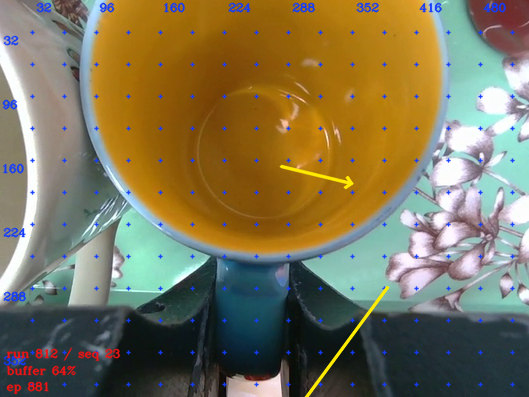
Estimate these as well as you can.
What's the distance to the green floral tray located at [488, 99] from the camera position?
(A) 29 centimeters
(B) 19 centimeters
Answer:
(B)
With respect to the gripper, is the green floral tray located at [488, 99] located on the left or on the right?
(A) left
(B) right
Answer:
(B)
